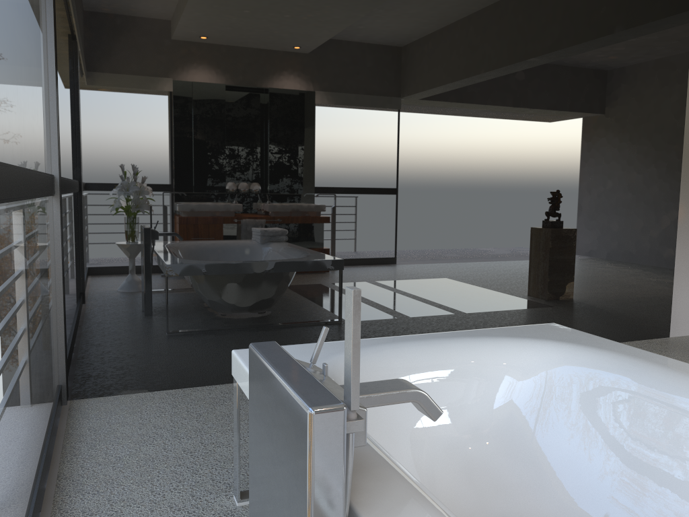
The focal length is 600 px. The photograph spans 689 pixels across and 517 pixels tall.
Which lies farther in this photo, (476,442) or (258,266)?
(258,266)

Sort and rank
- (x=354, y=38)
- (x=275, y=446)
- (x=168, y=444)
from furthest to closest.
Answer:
(x=354, y=38)
(x=168, y=444)
(x=275, y=446)

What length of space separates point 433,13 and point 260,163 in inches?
52.6

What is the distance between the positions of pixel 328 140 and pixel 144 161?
3.15ft

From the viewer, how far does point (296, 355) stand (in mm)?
1902

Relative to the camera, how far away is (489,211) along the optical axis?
3674 mm

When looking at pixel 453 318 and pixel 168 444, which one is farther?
pixel 453 318

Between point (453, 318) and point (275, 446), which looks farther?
point (453, 318)

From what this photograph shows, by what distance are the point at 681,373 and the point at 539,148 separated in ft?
7.37

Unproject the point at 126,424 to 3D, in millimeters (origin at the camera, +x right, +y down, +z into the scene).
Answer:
(-952, 751, 2609)

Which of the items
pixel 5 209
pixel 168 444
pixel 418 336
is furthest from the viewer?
pixel 5 209

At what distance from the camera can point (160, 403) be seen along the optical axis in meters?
2.87

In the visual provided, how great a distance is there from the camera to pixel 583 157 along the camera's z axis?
3902 mm

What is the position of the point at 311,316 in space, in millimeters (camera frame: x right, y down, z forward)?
(-181, 352, 3310)

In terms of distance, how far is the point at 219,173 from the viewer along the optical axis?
3.05 metres

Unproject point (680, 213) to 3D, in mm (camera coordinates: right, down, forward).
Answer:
(2410, -278, 4278)

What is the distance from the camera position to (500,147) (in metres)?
3.66

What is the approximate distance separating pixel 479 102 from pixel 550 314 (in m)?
1.46

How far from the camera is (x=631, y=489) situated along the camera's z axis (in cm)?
173

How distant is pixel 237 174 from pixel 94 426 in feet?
4.48

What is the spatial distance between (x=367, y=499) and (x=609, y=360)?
126cm

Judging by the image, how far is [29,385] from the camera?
302 cm

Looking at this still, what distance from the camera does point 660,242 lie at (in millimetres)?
4232
